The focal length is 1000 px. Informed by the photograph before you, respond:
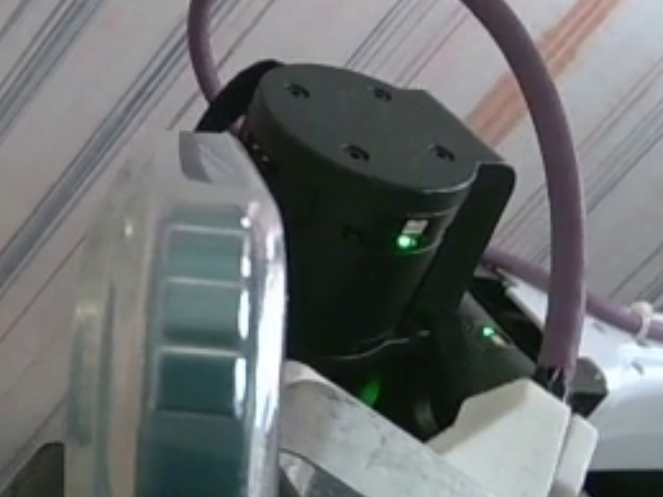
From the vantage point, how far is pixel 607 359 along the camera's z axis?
0.37 m

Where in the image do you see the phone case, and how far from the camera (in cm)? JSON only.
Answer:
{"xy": [152, 382], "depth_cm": 7.3}

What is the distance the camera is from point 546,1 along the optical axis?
2.446ft

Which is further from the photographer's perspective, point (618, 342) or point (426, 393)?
point (618, 342)

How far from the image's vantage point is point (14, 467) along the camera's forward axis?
812mm

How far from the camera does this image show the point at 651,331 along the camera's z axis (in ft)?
1.32

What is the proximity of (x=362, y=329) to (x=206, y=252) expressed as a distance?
6.97 inches

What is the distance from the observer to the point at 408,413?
0.876 ft

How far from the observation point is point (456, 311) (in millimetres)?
262

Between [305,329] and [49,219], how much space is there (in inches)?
20.13

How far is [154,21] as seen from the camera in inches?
26.45

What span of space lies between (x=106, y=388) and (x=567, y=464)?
0.437ft

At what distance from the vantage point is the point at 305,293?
244 millimetres

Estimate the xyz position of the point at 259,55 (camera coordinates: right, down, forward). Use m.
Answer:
(-0.051, -0.137, 0.704)

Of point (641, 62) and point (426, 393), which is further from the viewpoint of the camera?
point (641, 62)

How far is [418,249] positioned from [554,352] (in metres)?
0.04

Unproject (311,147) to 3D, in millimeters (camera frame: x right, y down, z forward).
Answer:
(-5, -23, 229)
